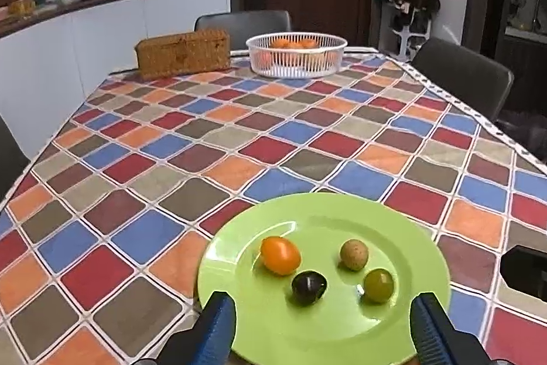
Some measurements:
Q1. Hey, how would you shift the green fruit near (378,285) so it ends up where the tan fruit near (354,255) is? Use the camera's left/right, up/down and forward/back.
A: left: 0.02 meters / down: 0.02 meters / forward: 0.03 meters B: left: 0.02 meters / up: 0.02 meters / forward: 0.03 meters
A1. B

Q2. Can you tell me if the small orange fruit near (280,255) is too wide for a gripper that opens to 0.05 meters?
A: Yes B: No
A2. B

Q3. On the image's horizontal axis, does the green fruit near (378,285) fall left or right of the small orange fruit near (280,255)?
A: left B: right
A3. B

